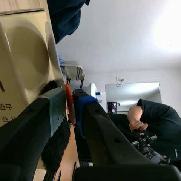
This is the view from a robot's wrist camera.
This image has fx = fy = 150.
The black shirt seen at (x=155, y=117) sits 35.9 in from the camera.
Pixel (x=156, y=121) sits 35.5 in from the camera.
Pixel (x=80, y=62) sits 84.2 in from the camera.
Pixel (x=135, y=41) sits 65.7 in from the camera.
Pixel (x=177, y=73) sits 93.4 in from the camera.
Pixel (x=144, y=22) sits 54.6 in from the camera.
